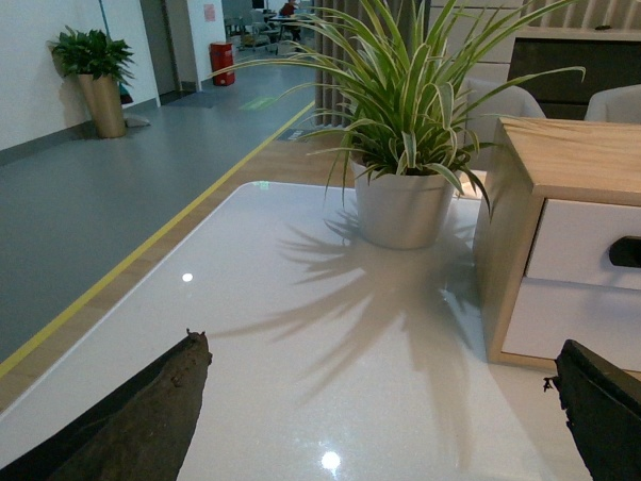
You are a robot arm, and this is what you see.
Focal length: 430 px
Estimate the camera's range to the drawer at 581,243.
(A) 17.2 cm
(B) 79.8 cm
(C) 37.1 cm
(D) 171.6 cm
C
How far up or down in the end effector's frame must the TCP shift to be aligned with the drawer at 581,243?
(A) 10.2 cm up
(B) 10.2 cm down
B
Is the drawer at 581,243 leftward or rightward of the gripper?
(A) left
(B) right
B
